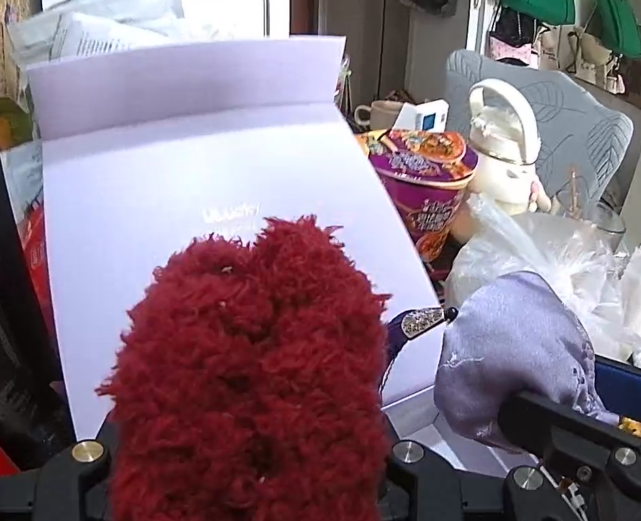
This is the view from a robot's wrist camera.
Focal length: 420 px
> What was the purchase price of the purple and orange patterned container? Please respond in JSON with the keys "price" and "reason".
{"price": null, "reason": "The purchase price cannot be determined from the photo."}
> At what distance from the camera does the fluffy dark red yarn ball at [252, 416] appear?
0.055 m
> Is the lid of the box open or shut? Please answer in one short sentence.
The lid of the box is open.
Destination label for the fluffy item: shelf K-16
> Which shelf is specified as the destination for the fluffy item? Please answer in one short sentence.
The specified destination is shelf K-16.
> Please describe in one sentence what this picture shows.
The picture shows a fluffy dark red item in front of an open pale box, with a lilac satin-like item to the right, black gripper parts along the bottom, and a cluttered background containing a patterned container, a white kettle-like vessel and plastic bags.
